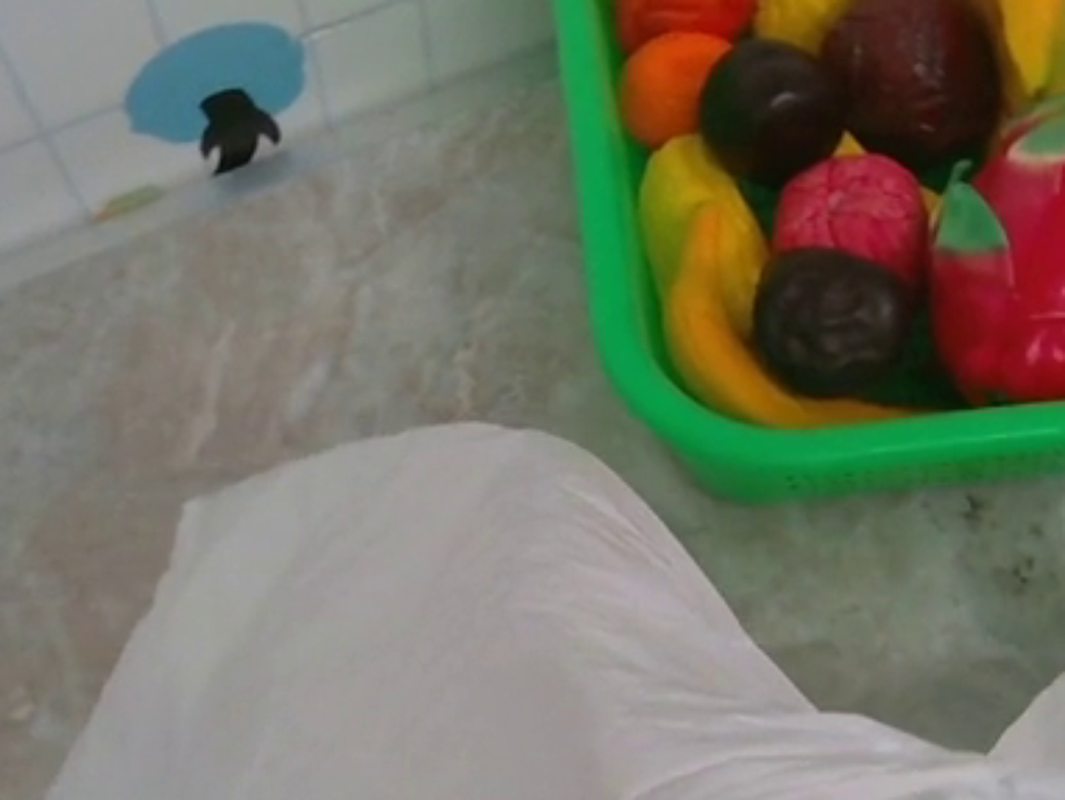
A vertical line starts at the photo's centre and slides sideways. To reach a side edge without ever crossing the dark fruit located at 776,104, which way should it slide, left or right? Left
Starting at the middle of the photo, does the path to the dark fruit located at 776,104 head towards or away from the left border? Away from
